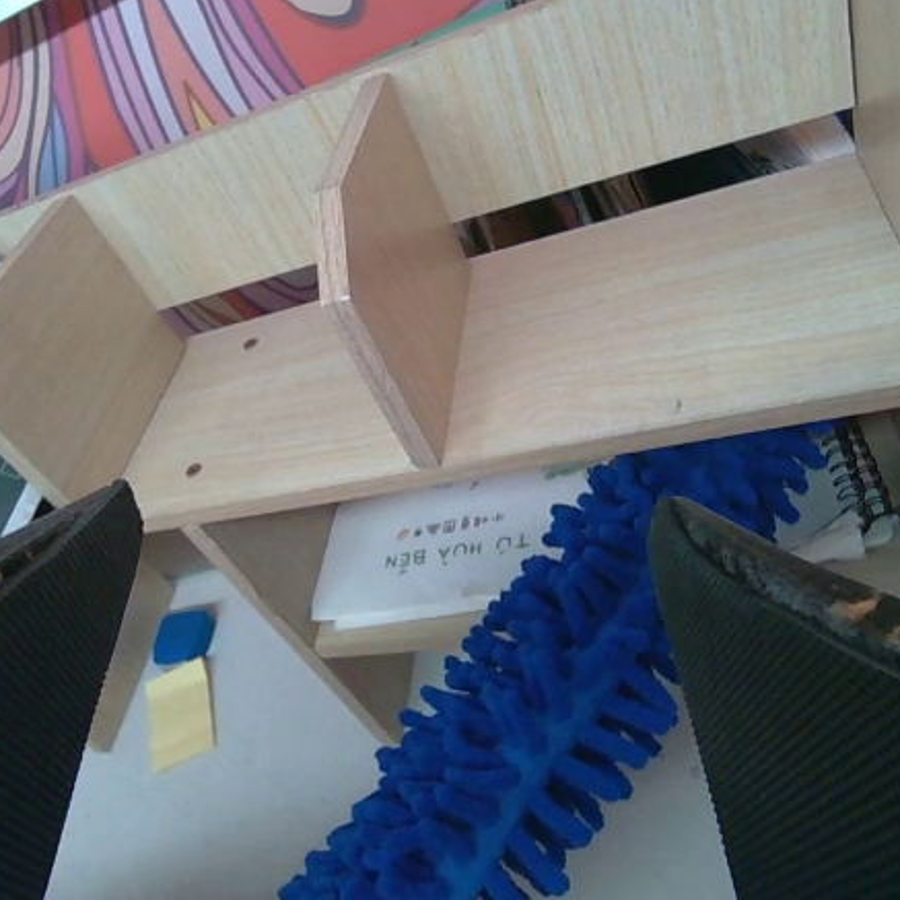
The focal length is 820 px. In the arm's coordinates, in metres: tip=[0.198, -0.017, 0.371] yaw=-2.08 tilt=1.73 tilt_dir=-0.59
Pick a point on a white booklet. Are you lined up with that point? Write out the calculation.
White booklet: at (445, 530)
Going straight down, the gripper lands at: (573, 787)
Error right in the image ≈ -0.070 m
Error up in the image ≈ 0.204 m
Image right, in the arm's axes = (cos(yaw), sin(yaw)) = (cos(-2.08), sin(-2.08)) = (-0.487, -0.873)
Image up, in the arm's axes = (-sin(yaw), cos(yaw)) = (0.873, -0.487)
Move = error right · image right + error up · image up = -0.070 · (-0.487, -0.873) + 0.204 · (0.873, -0.487) = (0.212, -0.038) m
Target = tip + move = (0.198, -0.017) + (0.212, -0.038) = (0.410, -0.055) m
Length of the move = √(0.212² + (-0.038)²) = 0.215 m
Lined up (within 0.02 m)? 0.215 ≥ 0.02, so no
